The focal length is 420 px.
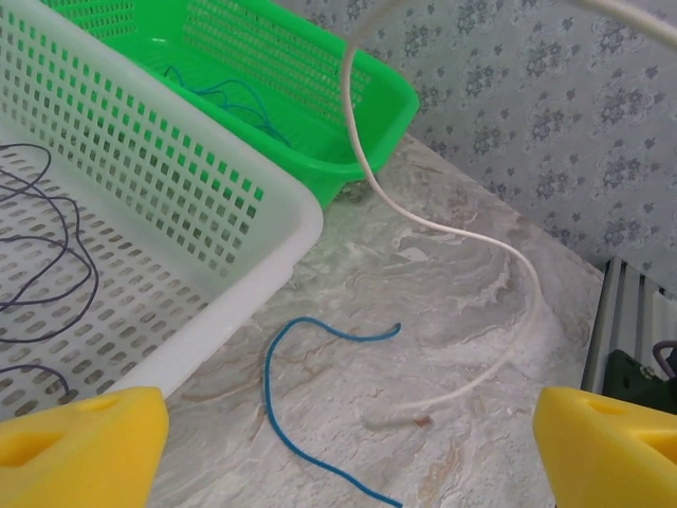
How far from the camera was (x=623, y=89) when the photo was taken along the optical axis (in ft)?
1.689

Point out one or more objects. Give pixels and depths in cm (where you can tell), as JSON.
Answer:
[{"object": "green basket", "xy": [316, 74], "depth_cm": 50.5}, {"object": "blue cable", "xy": [267, 381]}, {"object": "rail", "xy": [620, 308], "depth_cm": 50.8}, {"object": "papered wall", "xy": [529, 107], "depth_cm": 58.1}, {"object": "blue wire", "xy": [238, 101]}, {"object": "white cable", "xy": [352, 129]}]

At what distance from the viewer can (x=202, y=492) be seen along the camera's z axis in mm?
225

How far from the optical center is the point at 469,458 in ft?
0.974

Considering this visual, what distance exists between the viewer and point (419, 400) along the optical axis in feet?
1.034

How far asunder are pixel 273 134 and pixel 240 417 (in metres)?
0.321

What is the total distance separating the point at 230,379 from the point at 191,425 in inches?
1.47

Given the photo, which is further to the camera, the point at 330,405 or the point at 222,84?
the point at 222,84

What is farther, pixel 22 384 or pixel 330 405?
pixel 330 405

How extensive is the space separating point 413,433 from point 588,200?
0.469 metres

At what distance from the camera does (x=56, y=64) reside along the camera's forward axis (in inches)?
11.59

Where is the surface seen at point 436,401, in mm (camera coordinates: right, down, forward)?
(72, 113, 320)

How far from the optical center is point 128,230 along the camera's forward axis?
0.313 m

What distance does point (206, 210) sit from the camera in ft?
0.944

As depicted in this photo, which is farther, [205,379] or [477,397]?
[477,397]

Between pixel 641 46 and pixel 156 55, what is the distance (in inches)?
22.94

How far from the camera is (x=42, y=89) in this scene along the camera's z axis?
30.7cm

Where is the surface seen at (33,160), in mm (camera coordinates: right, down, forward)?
(-245, -74, 323)
